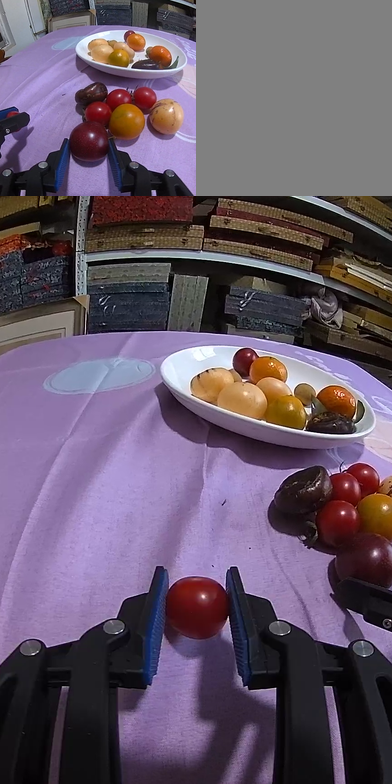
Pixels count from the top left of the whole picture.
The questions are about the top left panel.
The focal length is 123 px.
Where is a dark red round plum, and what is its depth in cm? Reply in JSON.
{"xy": [89, 141], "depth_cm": 10.8}
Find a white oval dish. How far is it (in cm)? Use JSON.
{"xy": [131, 71], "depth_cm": 16.2}
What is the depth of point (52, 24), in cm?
122.9
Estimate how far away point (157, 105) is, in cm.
12.5
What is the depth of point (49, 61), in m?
0.309
